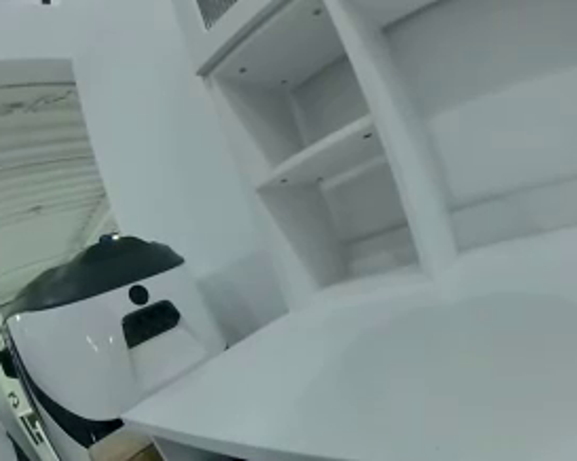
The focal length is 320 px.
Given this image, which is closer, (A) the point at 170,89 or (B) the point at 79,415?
(B) the point at 79,415

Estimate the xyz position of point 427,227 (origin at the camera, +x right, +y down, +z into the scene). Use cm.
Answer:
(19.5, -1.1, 43.3)

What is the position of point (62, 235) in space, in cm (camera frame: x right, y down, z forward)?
(-318.0, -9.2, 420.7)

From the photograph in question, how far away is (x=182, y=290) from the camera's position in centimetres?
79.4

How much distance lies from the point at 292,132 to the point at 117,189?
98.6cm

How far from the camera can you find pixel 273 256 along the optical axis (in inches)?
22.36

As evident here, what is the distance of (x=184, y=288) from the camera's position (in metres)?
0.805

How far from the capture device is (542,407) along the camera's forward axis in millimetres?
116

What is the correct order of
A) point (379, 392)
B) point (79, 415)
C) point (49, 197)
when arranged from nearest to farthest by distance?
point (379, 392)
point (79, 415)
point (49, 197)

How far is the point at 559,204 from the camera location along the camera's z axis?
1.460ft

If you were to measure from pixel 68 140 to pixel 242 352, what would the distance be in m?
2.814

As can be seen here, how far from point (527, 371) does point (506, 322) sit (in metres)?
0.082

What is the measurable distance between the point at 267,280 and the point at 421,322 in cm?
62.9

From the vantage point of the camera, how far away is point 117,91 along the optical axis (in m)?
1.218

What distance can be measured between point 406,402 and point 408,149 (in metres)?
0.382

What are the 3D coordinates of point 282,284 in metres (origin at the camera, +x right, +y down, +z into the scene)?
(-0.012, 0.094, 0.566)

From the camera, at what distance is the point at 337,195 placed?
2.299ft

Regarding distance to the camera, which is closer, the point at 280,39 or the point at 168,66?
the point at 280,39

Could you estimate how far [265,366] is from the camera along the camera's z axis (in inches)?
13.32

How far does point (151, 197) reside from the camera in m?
1.181

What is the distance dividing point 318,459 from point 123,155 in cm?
136.7

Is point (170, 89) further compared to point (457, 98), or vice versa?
point (170, 89)

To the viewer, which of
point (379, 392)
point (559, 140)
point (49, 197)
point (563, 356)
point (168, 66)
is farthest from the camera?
point (49, 197)
